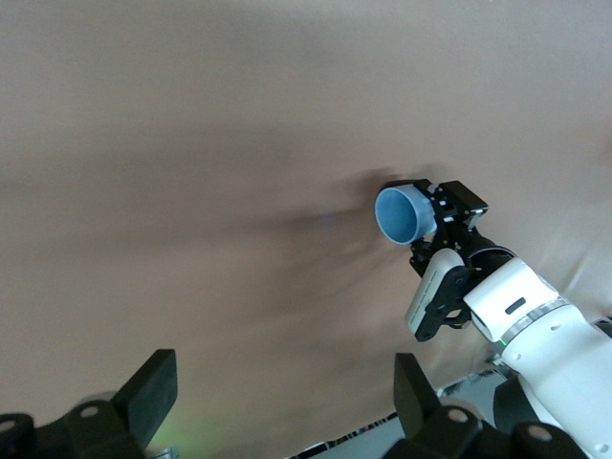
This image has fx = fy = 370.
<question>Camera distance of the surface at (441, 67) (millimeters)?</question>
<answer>Approx. 462 millimeters</answer>
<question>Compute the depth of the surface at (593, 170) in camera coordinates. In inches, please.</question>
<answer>Approx. 31.3 inches</answer>
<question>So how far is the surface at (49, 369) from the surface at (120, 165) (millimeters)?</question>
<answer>Approx. 264 millimeters</answer>
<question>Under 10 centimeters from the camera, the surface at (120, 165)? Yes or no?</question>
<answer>No</answer>
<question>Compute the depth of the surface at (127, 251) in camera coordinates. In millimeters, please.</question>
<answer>Approx. 394 millimeters</answer>
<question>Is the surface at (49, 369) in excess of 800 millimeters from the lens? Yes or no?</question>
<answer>No</answer>
